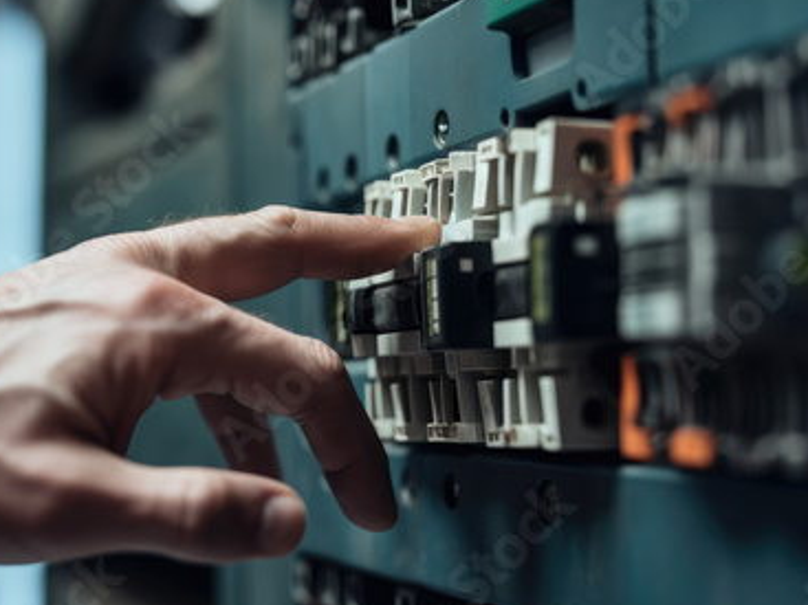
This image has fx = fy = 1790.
In the real world, how long is the orange component located at x=630, y=414 (cm)? Roughly is fine.
-> 3 cm
Tell me the distance from the camera to the orange component located at x=630, y=414.
1. 17 cm
2. 49 cm
3. 29 cm
4. 83 cm
-> 2
